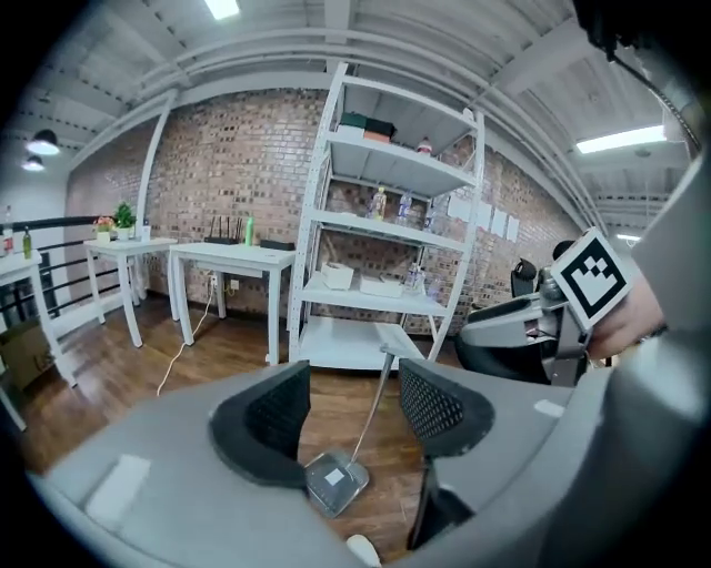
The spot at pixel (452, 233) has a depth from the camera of 1.51m.
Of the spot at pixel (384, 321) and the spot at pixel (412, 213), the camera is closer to the spot at pixel (412, 213).
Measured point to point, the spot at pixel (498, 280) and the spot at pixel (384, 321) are 1.53m apart.
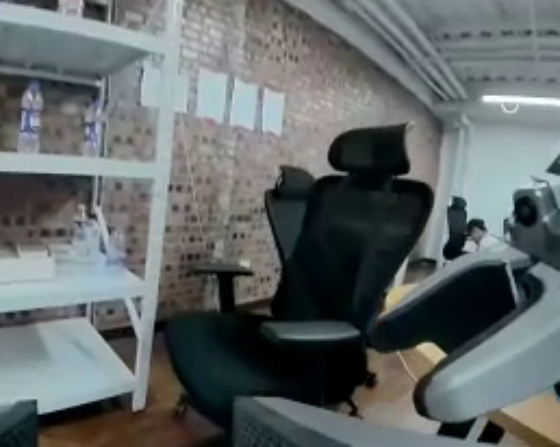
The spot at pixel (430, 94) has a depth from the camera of 5.08m.
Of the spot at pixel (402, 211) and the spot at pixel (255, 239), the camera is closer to the spot at pixel (402, 211).
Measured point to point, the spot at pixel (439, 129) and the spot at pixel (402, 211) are 5.66m apart.
